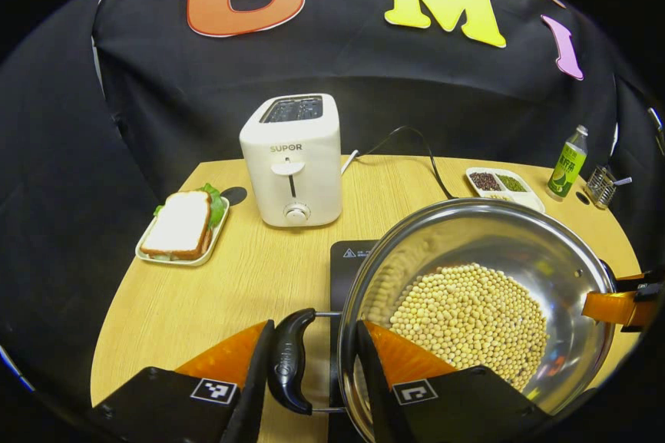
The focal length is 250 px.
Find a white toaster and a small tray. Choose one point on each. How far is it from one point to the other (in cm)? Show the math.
White toaster: at (289, 134), depth ≈ 24.4 cm
Small tray: at (145, 257), depth ≈ 27.9 cm
Difference in the image plane ≈ 26.9 cm
Depth difference = 27.9 - 24.4 = 3.5 cm
Distance = √(difference in the image plane² + depth difference²) = √(26.9² + 3.5²) = 27.1 cm
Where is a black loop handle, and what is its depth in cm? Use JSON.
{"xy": [285, 372], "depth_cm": 10.0}
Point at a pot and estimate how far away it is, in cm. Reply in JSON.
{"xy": [490, 233], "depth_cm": 19.9}
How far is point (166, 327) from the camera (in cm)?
22.4
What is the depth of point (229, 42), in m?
0.353
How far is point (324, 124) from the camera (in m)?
0.255
